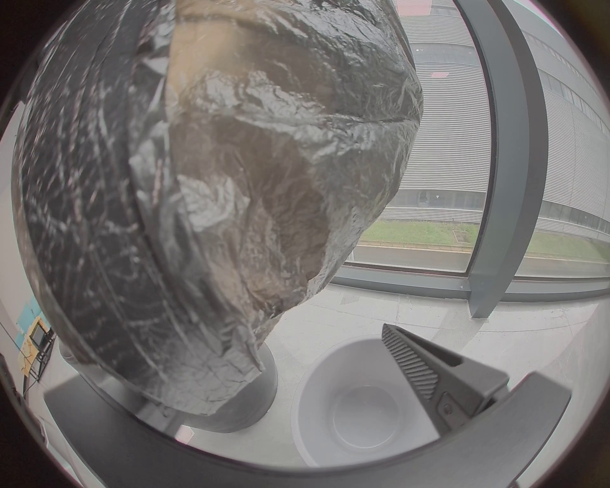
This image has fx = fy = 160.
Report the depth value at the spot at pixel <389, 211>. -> Seen from the camera, the spot at pixel <389, 211> lies at a depth of 53.2 centimetres.
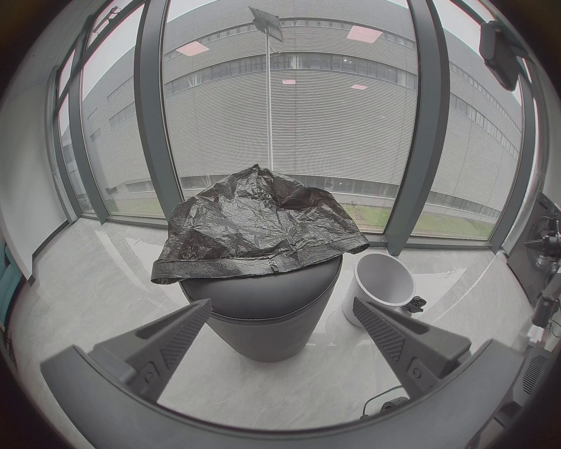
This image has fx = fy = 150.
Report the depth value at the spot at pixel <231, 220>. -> Seen from the camera, the spot at pixel <231, 220> lies at a depth of 26.5 centimetres.
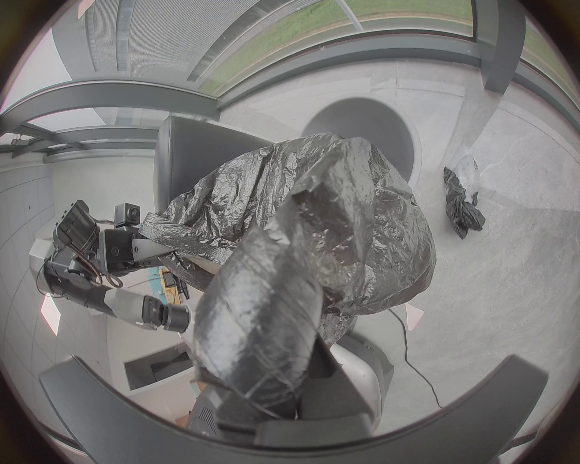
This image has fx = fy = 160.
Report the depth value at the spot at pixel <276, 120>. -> Seen from the camera, the spot at pixel <276, 120> lies at a depth of 61.2 centimetres.
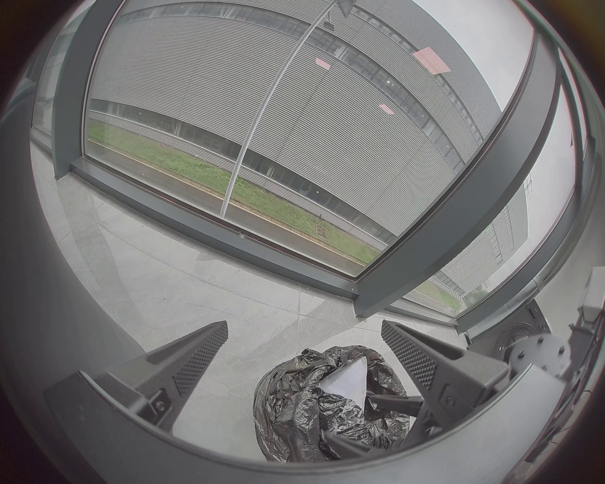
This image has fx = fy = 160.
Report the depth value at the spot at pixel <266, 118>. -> Seen from the camera, the spot at pixel <266, 118> lies at a depth of 34.1 centimetres.
